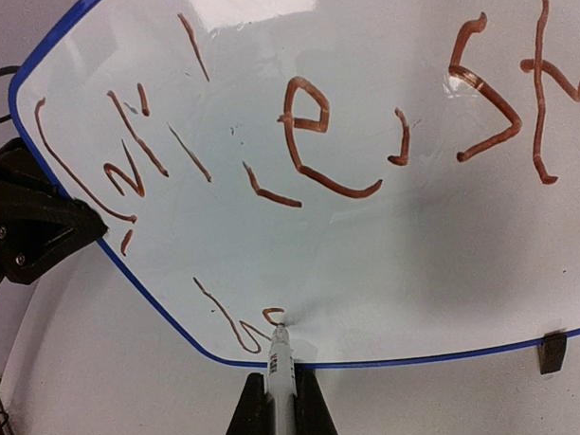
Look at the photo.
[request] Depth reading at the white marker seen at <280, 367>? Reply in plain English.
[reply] The image puts the white marker seen at <280, 367> at a depth of 10.1 centimeters.
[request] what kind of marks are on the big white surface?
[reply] Brown hand-drawn letters and strokes
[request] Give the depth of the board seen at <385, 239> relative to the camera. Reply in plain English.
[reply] From the lens, the board seen at <385, 239> is about 11.2 centimeters away.
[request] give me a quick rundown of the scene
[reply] A whiteboard with a blue edge fills most of the view, with brown letters and loose strokes drawn on it. A black gripper at the bottom holds a pale marker with its tip near the lower part of the board. A black piece grips the left edge of the board, and a small dark clip sits on the bottom edge at the right.
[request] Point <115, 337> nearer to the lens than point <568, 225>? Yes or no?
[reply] no
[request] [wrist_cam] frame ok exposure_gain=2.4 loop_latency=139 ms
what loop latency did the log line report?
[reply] 139 ms
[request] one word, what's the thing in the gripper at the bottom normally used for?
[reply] Writing
